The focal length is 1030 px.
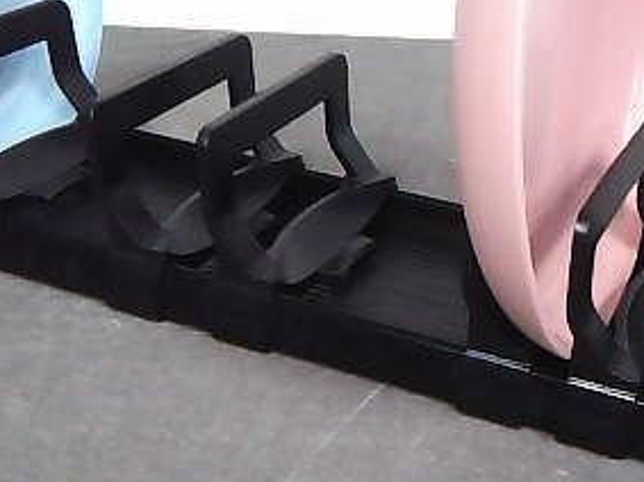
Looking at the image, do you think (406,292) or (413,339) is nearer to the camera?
(413,339)

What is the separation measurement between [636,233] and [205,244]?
16.9cm

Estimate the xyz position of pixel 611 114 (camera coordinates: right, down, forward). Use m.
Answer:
(0.112, -0.049, 0.400)

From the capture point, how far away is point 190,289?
0.38 meters

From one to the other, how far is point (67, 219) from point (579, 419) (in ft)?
0.79

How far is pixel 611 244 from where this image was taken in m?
0.38

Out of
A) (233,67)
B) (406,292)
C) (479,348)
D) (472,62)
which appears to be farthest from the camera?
(233,67)

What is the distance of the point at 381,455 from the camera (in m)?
0.32

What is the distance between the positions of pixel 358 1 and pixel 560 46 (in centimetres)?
37.2

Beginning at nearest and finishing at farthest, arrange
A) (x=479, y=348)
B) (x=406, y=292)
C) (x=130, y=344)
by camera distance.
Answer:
1. (x=479, y=348)
2. (x=130, y=344)
3. (x=406, y=292)

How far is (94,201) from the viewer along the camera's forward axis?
0.47 m

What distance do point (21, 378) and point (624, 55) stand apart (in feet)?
0.82

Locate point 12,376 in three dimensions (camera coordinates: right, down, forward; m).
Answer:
(-0.107, 0.047, 0.365)

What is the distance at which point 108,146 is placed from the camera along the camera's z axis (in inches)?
15.28

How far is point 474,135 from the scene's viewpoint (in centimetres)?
26.8

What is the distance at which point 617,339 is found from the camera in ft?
1.11

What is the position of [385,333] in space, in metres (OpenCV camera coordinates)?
(0.022, 0.031, 0.349)

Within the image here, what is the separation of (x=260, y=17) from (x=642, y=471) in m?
0.49

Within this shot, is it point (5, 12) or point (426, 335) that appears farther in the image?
point (5, 12)

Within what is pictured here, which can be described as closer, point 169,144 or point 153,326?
point 153,326

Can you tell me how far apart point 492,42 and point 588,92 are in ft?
0.46

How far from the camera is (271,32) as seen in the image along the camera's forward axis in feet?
2.39

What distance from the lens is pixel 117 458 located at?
0.33m
